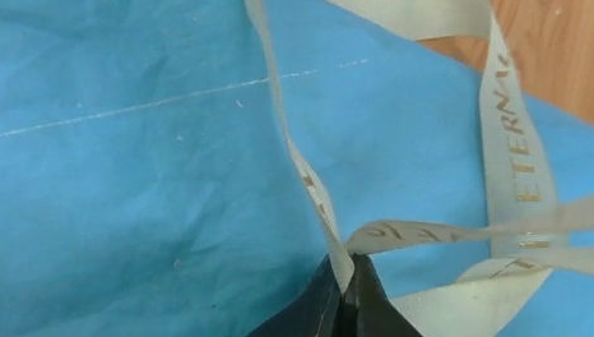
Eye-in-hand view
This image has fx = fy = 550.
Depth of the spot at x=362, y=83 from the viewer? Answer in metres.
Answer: 0.162 metres.
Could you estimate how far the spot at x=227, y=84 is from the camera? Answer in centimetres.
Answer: It's roughly 13.5 centimetres from the lens.
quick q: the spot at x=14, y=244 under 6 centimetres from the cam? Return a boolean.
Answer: False
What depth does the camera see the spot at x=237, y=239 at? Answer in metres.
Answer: It's roughly 0.132 metres from the lens.
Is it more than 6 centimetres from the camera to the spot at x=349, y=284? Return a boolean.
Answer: True
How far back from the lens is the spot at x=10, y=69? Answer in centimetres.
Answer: Roughly 11.3 centimetres.
